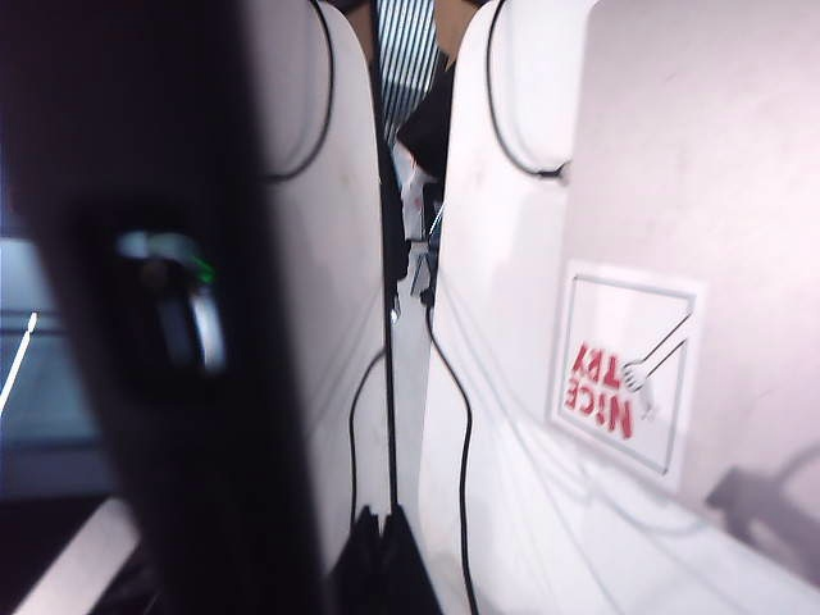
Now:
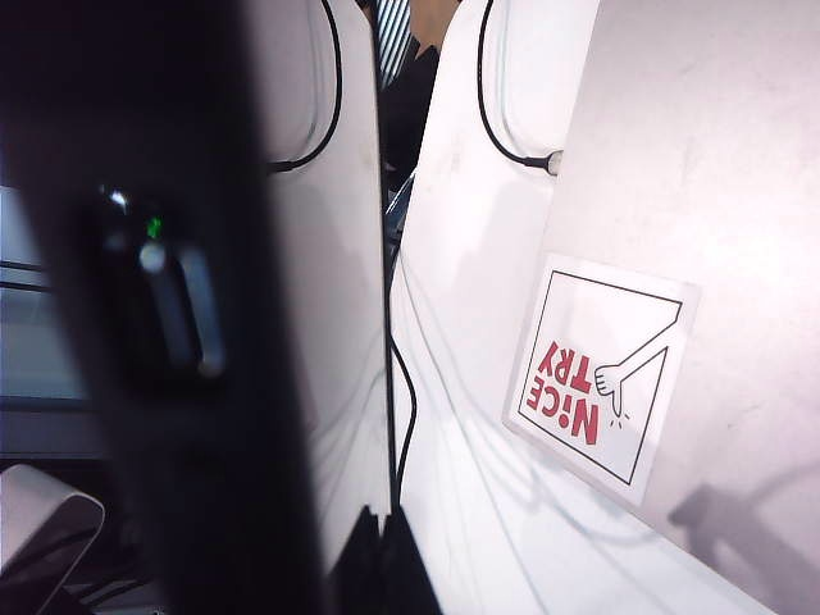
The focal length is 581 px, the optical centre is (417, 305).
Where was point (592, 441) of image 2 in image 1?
[628, 435]
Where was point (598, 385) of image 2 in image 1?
[627, 381]
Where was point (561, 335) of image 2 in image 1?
[589, 336]
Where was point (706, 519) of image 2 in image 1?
[740, 501]
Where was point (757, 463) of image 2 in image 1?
[777, 444]
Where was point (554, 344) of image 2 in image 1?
[583, 345]
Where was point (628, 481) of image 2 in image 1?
[664, 469]
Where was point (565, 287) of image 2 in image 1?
[588, 291]
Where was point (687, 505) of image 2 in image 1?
[721, 488]
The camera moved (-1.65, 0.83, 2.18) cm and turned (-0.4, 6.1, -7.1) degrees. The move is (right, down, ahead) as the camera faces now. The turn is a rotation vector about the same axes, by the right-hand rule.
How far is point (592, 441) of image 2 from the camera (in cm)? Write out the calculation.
Same point in image 1: (628, 435)
Lens distortion: small
Without the rotation = (628, 435) rotated by (0.4, -6.1, 7.1) degrees = (544, 447)
Disparity in x = 544 - 592 = -48 px
Pixels from centre = 544 - 417 = 127 px
Depth = (focal length * move right - pixels from centre * move ahead) / disparity = (581 * (-1.65) - 127 * 2.18) / (-48) = (-958.65 - 276.86) / (-48) = -1235.51 / (-48) = 25.7 cm
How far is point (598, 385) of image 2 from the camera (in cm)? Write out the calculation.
Same point in image 1: (627, 381)
Lens distortion: small
Without the rotation = (627, 381) rotated by (0.4, -6.1, 7.1) degrees = (549, 395)
Disparity in x = 549 - 598 = -49 px
Pixels from centre = 549 - 417 = 132 px
Depth = (focal length * move right - pixels from centre * move ahead) / disparity = (581 * (-1.65) - 132 * 2.18) / (-49) = (-958.65 - 287.76) / (-49) = -1246.41 / (-49) = 25.4 cm
